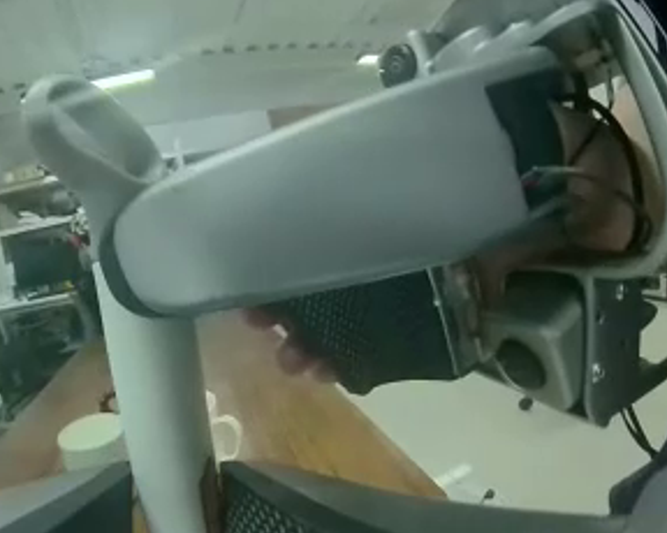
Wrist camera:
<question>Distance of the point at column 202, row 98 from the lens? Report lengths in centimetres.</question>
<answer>~361.2 centimetres</answer>
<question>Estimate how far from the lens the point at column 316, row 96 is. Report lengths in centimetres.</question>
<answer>~430.5 centimetres</answer>
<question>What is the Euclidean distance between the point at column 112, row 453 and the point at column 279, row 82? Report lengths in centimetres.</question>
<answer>~440.3 centimetres</answer>
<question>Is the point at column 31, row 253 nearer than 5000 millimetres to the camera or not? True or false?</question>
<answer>true</answer>
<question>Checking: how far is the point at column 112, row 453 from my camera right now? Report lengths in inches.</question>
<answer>~11.3 inches</answer>
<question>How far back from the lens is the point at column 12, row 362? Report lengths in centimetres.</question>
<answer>~173.8 centimetres</answer>
